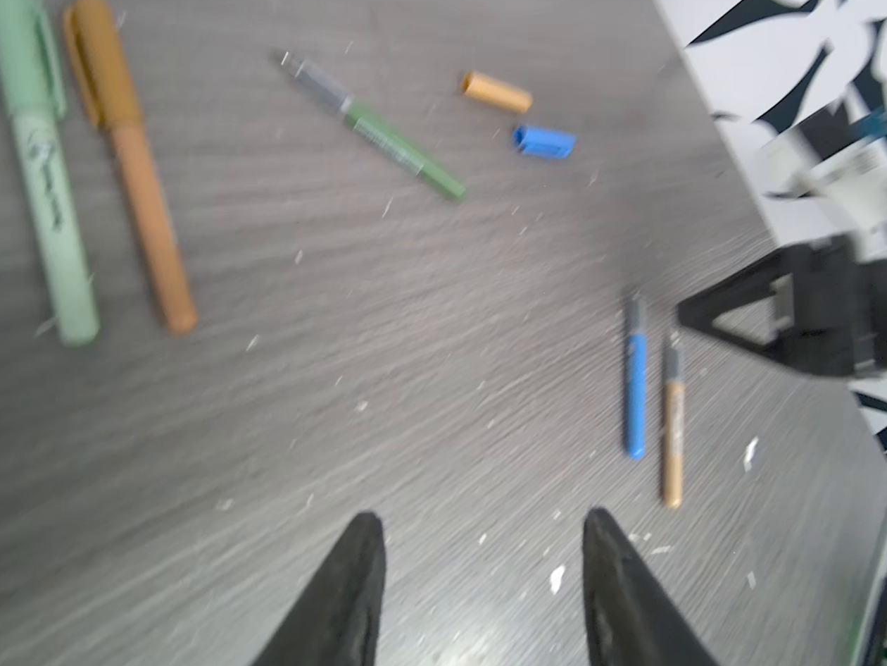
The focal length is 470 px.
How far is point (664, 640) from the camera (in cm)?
6.5
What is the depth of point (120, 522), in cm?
15.3
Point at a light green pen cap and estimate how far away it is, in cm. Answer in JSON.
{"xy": [17, 17], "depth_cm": 17.8}
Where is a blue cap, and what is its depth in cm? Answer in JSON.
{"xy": [542, 143], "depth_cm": 35.6}
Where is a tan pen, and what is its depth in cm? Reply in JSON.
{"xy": [87, 20], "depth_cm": 19.2}
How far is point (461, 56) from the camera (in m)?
0.351
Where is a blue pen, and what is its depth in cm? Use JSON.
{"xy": [636, 340], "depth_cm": 33.8}
